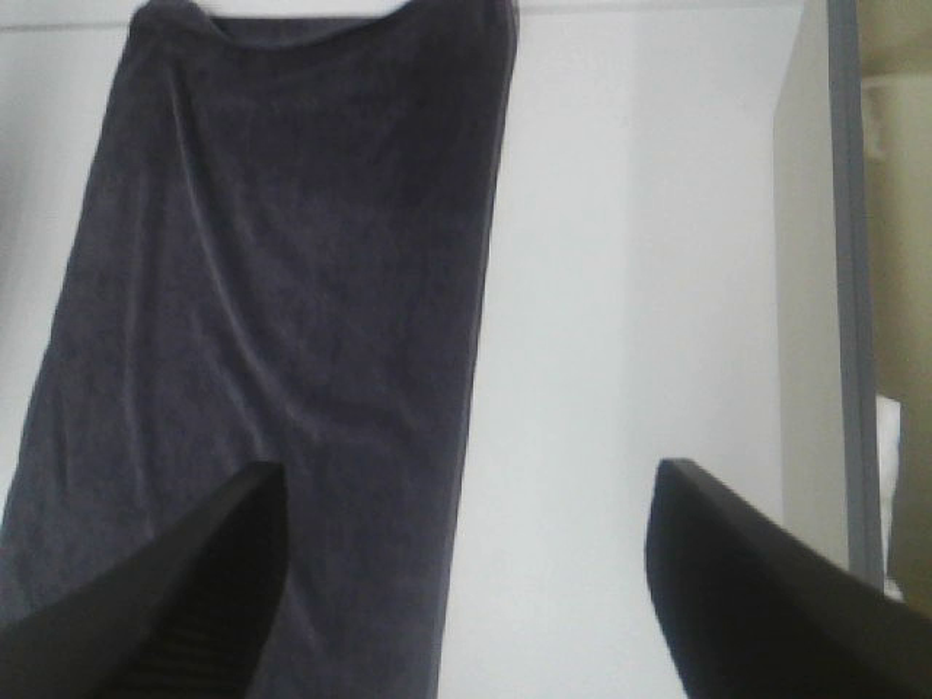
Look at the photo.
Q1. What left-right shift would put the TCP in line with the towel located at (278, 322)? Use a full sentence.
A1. In the left-right direction, the towel located at (278, 322) is displaced from the claw by 12.0 centimeters left.

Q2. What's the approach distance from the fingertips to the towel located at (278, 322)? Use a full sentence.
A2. Looking down the gripper's axis, the fingertips are behind the towel located at (278, 322) by 36.6 centimeters.

